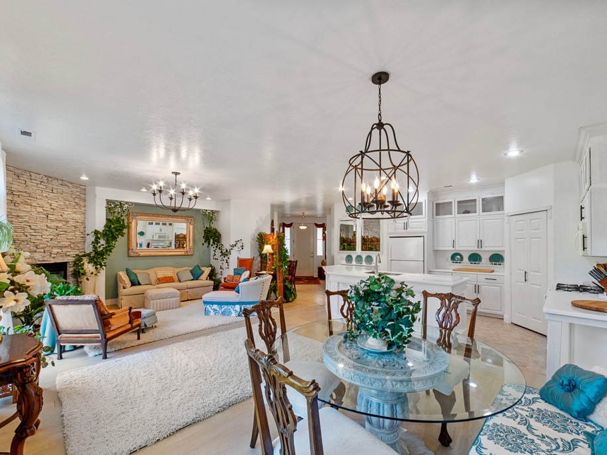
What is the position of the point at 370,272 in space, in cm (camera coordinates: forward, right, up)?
(521, 121, -80)

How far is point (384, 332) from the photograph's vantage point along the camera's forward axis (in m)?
1.75

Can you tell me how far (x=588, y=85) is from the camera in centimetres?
205

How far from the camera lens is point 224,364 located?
344 centimetres

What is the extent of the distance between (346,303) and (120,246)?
6142mm

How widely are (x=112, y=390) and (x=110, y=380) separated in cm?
27

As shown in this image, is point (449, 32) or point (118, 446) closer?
point (449, 32)

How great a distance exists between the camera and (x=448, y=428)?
2.24 meters

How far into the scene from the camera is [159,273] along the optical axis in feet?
23.8

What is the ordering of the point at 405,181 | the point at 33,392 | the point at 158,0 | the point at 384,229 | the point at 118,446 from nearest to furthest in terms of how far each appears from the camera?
the point at 158,0 → the point at 33,392 → the point at 118,446 → the point at 405,181 → the point at 384,229

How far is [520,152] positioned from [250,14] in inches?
146

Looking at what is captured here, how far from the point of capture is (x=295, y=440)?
1.45 m

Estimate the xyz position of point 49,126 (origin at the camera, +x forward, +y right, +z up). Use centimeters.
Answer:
(294, -252, 100)

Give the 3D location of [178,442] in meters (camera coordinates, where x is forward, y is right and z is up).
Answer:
(2.15, -0.91, -1.58)

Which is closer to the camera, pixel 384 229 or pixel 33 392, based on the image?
pixel 33 392

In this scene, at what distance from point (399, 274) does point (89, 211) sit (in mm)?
6368

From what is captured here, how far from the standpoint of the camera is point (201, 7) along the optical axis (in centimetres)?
139

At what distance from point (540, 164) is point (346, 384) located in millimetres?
4409

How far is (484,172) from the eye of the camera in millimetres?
4655

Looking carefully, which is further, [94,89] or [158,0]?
[94,89]

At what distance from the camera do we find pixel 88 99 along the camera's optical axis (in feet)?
7.73

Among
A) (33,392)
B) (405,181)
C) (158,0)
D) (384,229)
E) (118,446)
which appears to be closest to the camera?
(158,0)

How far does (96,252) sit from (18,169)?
2082 millimetres
